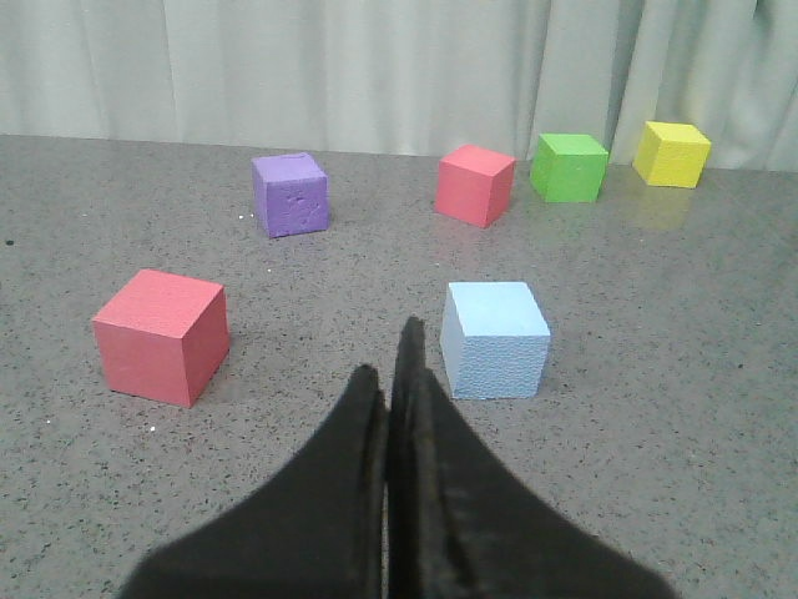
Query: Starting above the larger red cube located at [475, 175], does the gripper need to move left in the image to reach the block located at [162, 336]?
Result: yes
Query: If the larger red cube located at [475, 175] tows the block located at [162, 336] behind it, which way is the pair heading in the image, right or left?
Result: right
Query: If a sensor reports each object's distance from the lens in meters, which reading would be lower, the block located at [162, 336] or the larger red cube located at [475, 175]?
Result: the block
